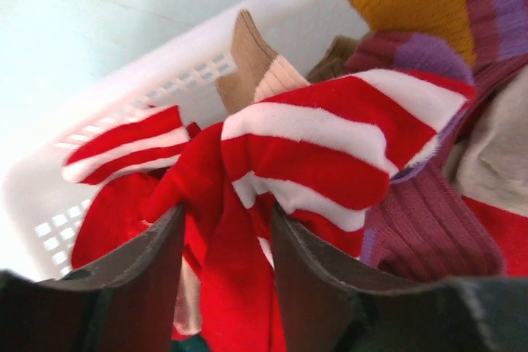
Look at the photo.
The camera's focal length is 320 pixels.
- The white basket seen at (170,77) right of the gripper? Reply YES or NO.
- NO
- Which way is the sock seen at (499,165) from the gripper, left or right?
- It's right for the sock seen at (499,165).
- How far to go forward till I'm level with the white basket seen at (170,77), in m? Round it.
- 0.06 metres forward.
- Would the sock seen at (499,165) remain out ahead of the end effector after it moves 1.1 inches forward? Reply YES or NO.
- NO
